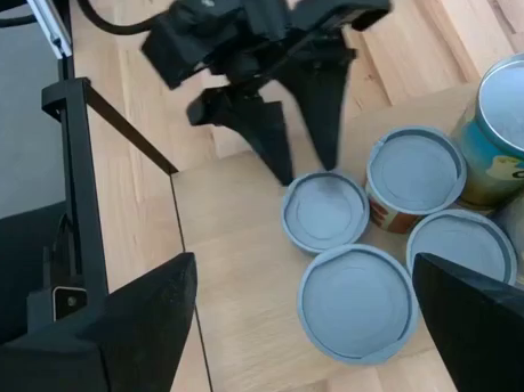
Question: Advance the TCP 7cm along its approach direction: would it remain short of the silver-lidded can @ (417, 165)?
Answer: yes

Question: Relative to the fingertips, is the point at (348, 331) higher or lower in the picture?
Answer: lower

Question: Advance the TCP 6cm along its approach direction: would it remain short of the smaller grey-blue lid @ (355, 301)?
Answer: yes

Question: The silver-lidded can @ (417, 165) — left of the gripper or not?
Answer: no

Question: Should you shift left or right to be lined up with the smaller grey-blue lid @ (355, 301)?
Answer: right

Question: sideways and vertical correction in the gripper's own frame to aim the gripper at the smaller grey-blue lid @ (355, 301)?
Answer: 3.4cm to the right / 6.9cm down

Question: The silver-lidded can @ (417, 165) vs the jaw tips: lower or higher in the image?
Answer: higher

